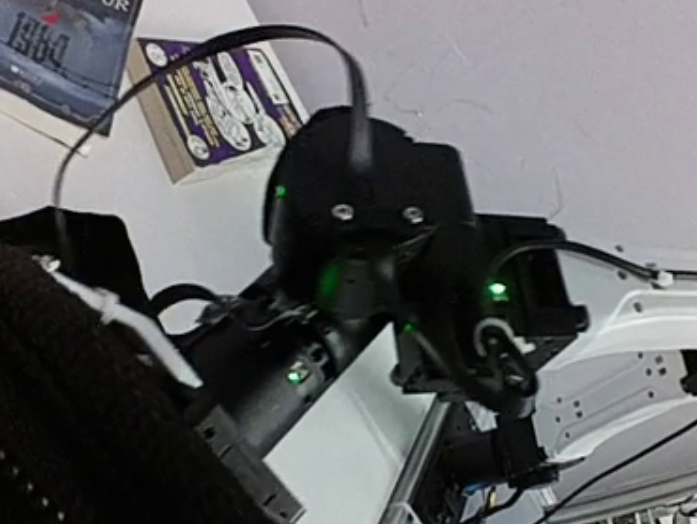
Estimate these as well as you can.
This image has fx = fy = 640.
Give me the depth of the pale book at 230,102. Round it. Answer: Roughly 0.58 metres.
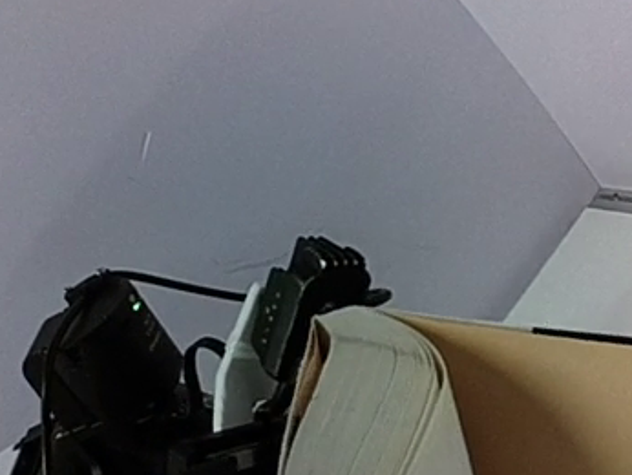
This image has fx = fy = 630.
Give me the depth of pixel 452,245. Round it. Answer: Roughly 0.75 metres.
